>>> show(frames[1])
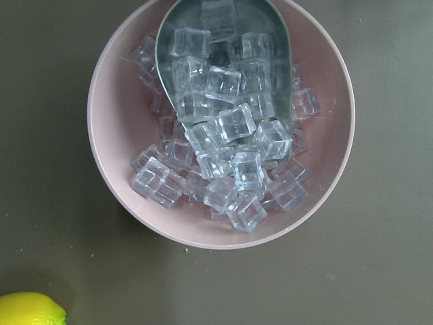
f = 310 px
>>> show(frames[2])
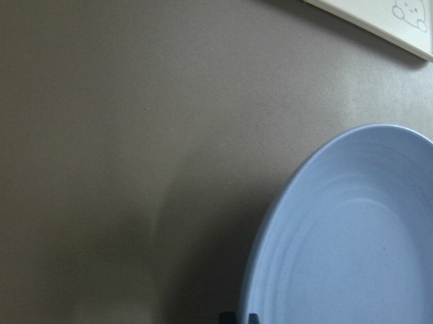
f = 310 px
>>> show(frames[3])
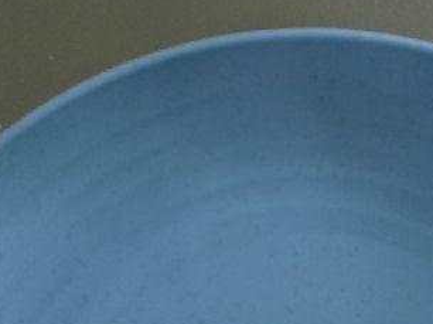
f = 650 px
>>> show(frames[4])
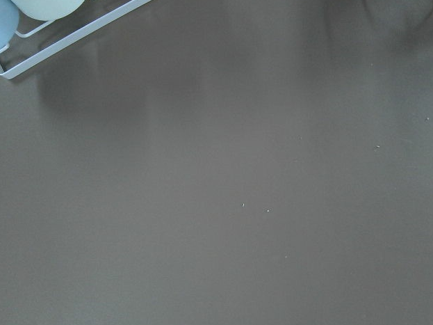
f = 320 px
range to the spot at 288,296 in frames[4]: 339 mm
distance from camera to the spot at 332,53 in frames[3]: 153 mm
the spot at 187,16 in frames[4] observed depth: 361 mm
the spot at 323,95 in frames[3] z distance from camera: 161 mm
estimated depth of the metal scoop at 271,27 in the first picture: 233 mm
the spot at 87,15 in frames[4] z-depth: 363 mm
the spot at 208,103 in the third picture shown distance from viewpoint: 163 mm
